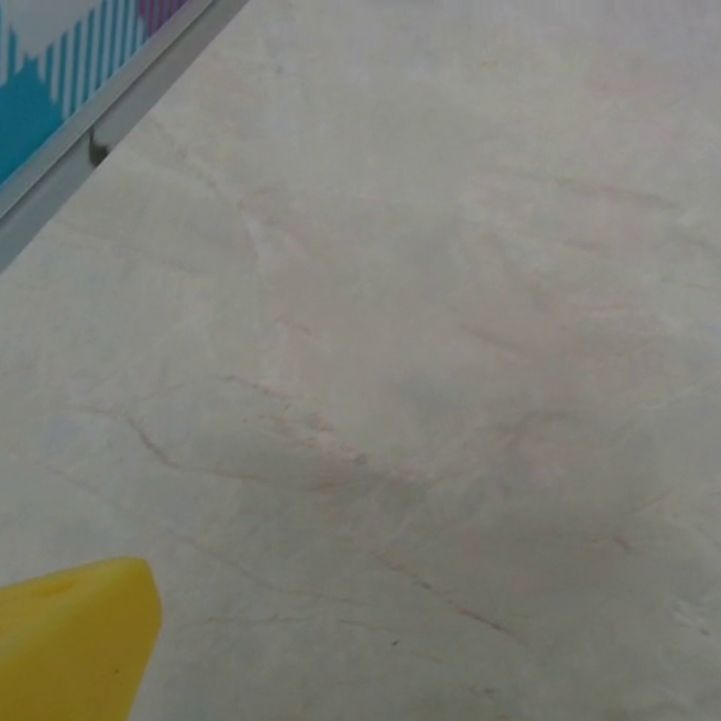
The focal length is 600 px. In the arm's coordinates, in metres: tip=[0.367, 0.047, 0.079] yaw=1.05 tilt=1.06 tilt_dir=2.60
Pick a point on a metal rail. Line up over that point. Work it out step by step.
Metal rail: pixel (94, 146)
Going straight down, the gripper lands at: (443, 656)
Gap right in the picture ≈ -0.153 m
Gap up in the picture ≈ 0.203 m
Picture right, in the arm's axes = (cos(yaw), sin(yaw)) = (cos(1.05), sin(1.05)) = (0.498, 0.867)
Picture up, in the arm's axes = (-sin(yaw), cos(yaw)) = (-0.867, 0.498)
Move = gap right · picture right + gap up · picture up = -0.153 · (0.498, 0.867) + 0.203 · (-0.867, 0.498) = (-0.252, -0.032) m
Goal = tip + move = (0.367, 0.047) + (-0.252, -0.032) = (0.115, 0.015) m
Length of the move = √((-0.252)² + (-0.032)²) = 0.254 m
Lined up to begin with (within 0.02 m)? 0.254 ≥ 0.02, so no
